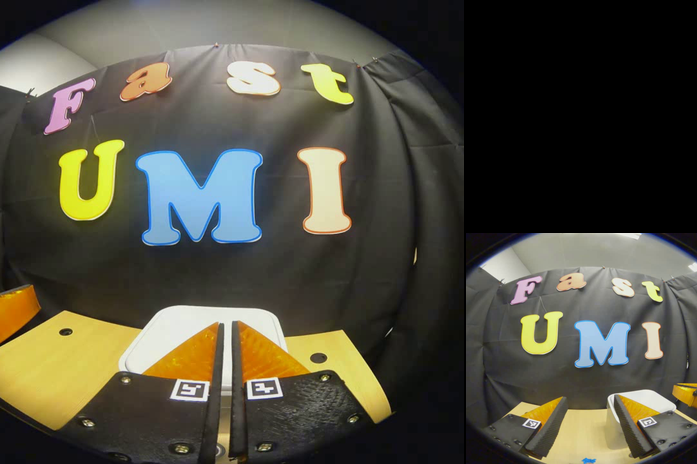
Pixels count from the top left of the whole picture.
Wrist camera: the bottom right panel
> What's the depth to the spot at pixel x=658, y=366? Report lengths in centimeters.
About 45.8 centimeters
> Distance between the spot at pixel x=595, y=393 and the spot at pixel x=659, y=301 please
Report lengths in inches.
About 29.7 inches
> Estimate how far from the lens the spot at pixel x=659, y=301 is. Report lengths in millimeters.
About 440 millimeters
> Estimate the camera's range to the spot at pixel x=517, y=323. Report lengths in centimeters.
About 53.1 centimeters
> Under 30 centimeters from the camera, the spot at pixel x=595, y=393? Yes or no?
No
